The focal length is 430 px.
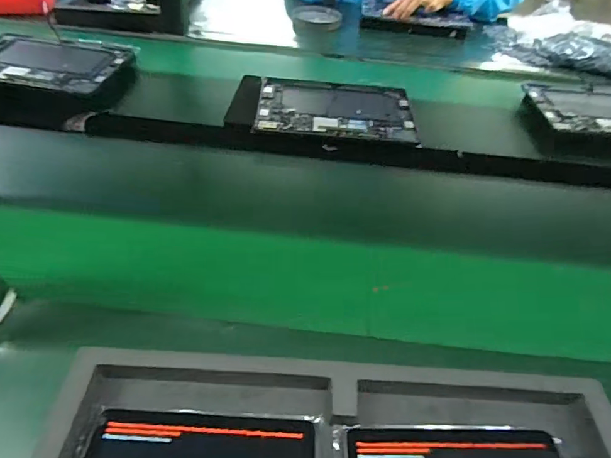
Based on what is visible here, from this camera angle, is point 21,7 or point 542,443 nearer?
point 542,443

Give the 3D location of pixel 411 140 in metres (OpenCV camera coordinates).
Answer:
(0.160, -0.134, 0.653)

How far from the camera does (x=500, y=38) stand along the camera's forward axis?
969mm

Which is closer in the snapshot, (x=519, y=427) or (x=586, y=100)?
(x=519, y=427)

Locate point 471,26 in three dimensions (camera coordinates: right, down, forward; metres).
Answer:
(0.372, -0.454, 0.964)

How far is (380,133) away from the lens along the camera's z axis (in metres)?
0.658

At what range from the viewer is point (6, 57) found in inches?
27.44

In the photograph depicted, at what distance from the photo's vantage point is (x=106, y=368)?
340 mm

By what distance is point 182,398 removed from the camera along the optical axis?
1.153ft

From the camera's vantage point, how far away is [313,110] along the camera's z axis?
2.261 feet

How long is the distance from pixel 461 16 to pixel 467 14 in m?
0.014

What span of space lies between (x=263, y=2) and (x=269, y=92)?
188.1cm

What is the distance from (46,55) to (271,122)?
399mm

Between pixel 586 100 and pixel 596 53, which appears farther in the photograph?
pixel 596 53

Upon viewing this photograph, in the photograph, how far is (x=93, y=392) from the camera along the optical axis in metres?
0.328

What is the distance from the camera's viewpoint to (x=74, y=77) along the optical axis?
668 mm

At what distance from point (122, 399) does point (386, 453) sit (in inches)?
8.06

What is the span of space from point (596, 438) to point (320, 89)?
23.58 inches

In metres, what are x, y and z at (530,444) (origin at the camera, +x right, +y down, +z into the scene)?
(0.177, 0.169, 0.343)

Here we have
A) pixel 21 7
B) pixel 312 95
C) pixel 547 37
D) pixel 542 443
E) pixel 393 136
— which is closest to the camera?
pixel 542 443

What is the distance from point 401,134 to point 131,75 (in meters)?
0.487

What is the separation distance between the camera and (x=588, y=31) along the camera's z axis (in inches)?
34.33

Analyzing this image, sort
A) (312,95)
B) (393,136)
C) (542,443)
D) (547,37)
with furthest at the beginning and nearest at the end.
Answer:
(547,37), (312,95), (393,136), (542,443)
